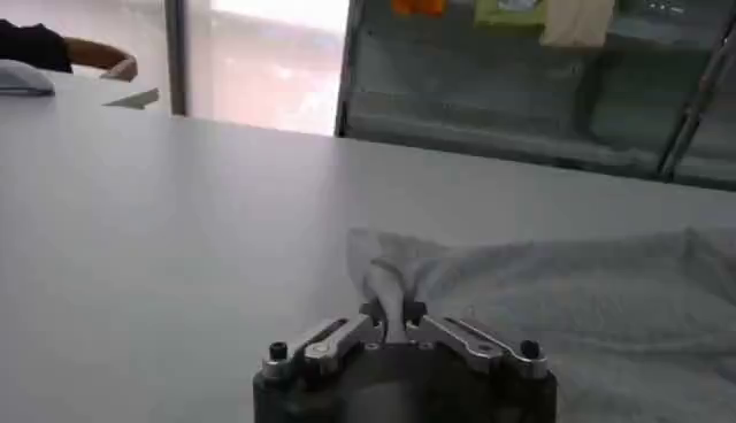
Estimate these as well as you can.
* **further back: the point at (119, 236) or the point at (39, 122):** the point at (39, 122)
* **the point at (620, 335) observed depth:** 24 centimeters
* **the point at (147, 24) vs the point at (159, 335) farther:** the point at (147, 24)
* **foreground pick, the point at (579, 210) vs the point at (465, 308):** the point at (465, 308)
* **the point at (147, 24) ↔ the point at (159, 335) distance:** 177 centimeters
* **distance between the point at (579, 210) and the point at (39, 122):** 65 centimeters
